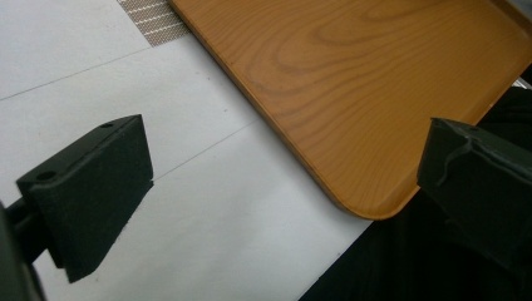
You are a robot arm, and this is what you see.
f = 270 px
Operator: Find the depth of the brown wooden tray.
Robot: 232 mm
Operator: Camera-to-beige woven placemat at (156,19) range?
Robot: 216 mm
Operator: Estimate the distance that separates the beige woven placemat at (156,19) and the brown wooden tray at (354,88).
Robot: 172 mm
